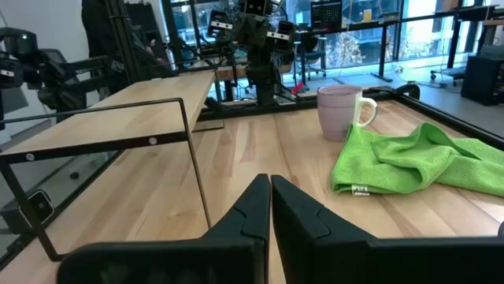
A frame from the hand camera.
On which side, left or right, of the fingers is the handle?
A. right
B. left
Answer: A
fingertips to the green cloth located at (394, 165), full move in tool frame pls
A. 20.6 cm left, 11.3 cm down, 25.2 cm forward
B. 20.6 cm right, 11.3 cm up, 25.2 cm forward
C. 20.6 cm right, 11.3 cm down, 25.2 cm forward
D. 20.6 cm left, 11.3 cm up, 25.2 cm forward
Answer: C
